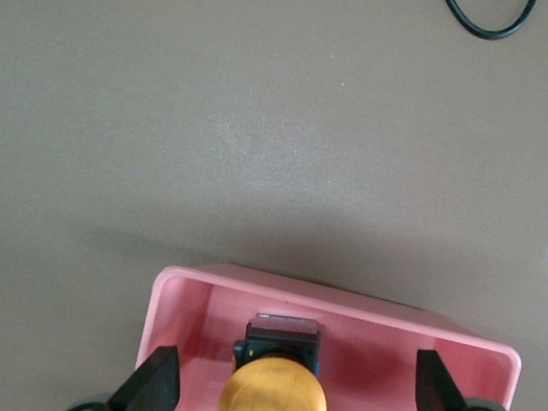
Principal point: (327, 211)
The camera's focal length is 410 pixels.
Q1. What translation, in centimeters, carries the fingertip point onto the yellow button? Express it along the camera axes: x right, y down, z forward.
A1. (-0.8, 0.9, -2.4)

